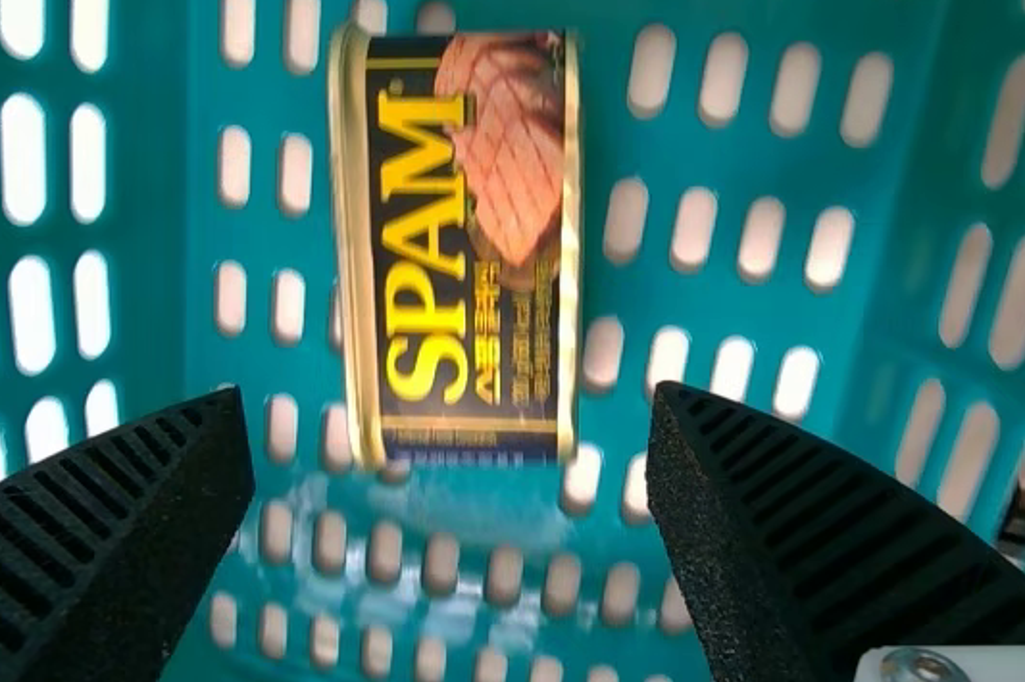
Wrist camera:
the can near (454, 244) estimated length (cm): 8.8
estimated depth of the can near (454, 244) (cm): 15.4
the can near (454, 244) span across (cm): 5.0
